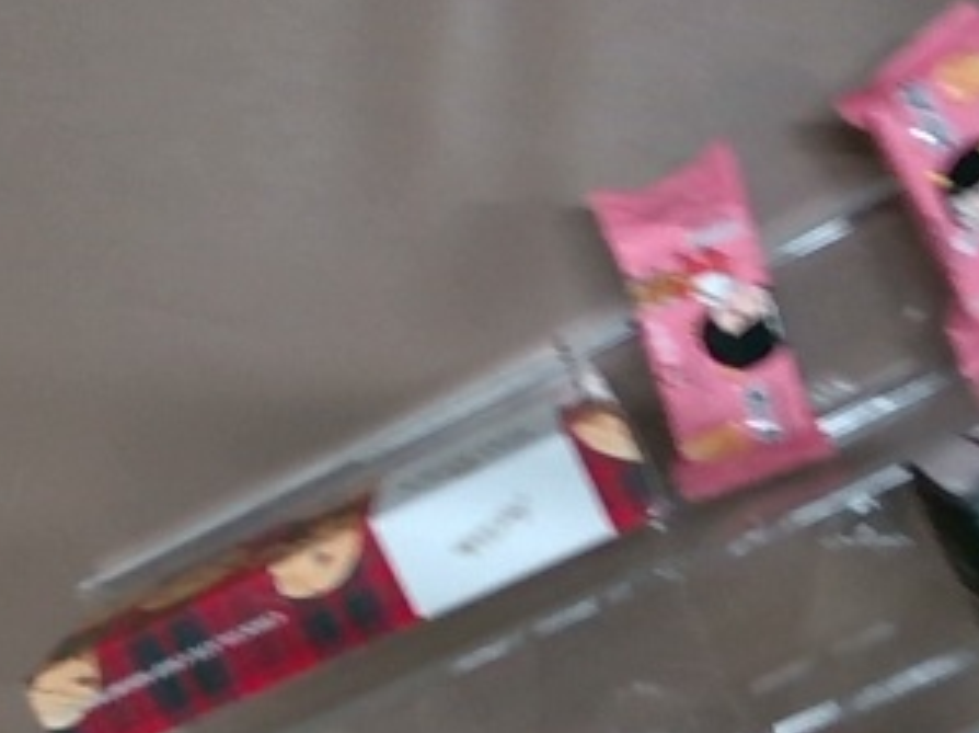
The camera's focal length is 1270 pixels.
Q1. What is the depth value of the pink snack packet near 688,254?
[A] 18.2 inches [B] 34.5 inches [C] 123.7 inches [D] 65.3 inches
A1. [A] 18.2 inches

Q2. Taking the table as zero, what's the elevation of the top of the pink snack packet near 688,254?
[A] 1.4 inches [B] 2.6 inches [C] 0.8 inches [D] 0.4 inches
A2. [B] 2.6 inches

